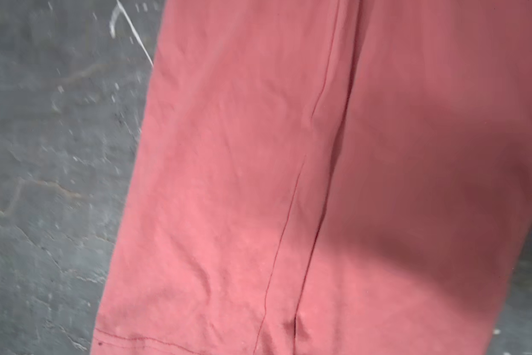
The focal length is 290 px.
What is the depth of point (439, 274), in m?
0.16
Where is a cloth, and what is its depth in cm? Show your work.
Location: (351, 145)
Opposite edges: (139, 146), (527, 231)
Apparent size = √((527 - 139)² + (231 - 146)²) = 397 px
Physical size ≈ 25.6 cm
Depth = focal length · physical size / apparent size = 290 · 25.6 / 397 = 18.7 cm
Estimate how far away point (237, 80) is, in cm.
19.8
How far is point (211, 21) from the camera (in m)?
0.20
